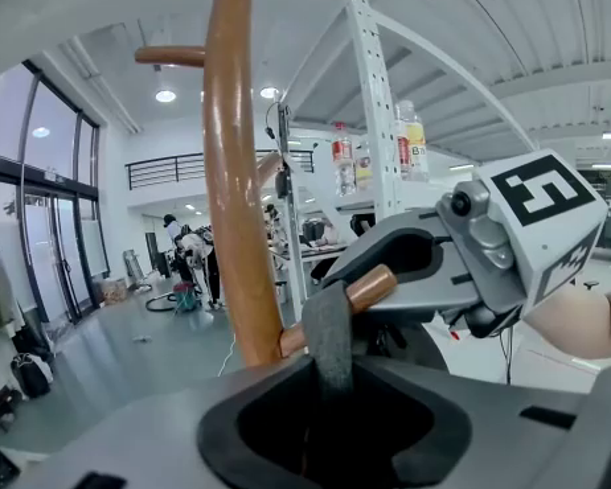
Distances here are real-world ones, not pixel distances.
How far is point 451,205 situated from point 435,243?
33 millimetres

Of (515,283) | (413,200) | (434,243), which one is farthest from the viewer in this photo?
(413,200)

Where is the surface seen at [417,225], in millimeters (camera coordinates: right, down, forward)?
(90, -17, 146)

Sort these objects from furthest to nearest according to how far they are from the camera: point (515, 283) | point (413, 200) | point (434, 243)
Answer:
point (413, 200) > point (434, 243) > point (515, 283)

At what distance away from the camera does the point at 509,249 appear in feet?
0.296

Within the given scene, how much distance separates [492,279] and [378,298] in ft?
0.254

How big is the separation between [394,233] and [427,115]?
1073 millimetres

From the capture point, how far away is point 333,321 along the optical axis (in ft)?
0.317

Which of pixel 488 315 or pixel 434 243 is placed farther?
pixel 434 243

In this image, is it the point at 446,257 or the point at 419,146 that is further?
the point at 419,146

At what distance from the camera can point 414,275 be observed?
0.121 m

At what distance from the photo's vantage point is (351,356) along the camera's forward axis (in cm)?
8.5

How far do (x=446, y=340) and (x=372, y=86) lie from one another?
26.26 inches

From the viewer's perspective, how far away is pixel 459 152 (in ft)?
4.458

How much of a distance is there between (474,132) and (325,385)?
5.142ft

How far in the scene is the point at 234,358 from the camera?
1.741 meters

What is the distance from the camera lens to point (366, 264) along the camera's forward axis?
148 millimetres

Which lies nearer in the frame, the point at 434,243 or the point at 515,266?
the point at 515,266

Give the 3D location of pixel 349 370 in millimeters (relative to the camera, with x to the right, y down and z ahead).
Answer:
(20, 61, 83)

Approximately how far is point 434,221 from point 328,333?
125 mm

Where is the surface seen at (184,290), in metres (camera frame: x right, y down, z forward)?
(-1.962, 0.695, 2.959)

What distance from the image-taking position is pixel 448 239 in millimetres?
129

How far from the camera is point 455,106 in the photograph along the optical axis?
26.91 inches
